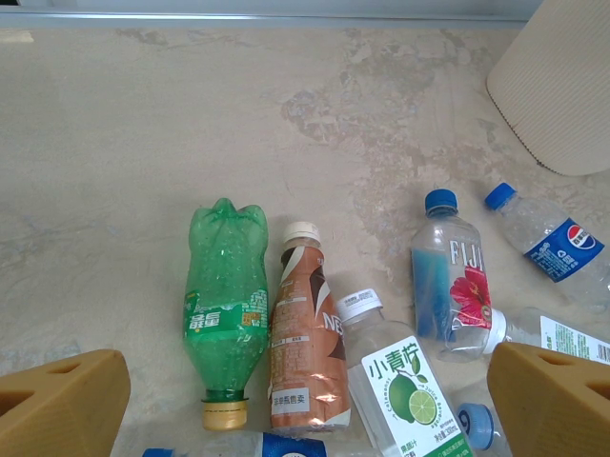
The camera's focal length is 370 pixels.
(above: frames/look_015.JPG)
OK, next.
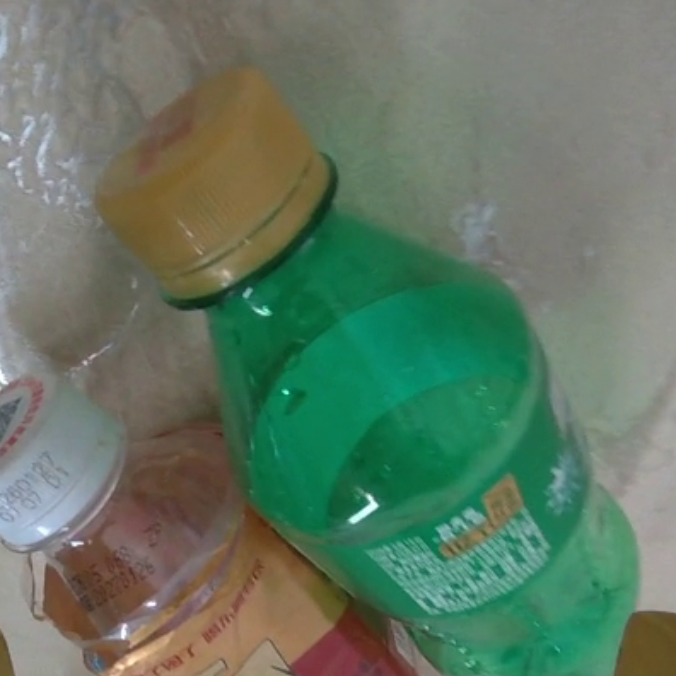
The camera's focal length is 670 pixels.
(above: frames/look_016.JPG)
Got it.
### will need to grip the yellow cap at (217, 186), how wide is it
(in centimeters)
2.8

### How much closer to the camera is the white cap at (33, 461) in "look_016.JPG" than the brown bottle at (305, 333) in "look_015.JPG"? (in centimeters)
14.1

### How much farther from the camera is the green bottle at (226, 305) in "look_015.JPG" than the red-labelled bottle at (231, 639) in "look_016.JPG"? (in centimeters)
11.8

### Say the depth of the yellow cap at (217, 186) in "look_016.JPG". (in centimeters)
8.2

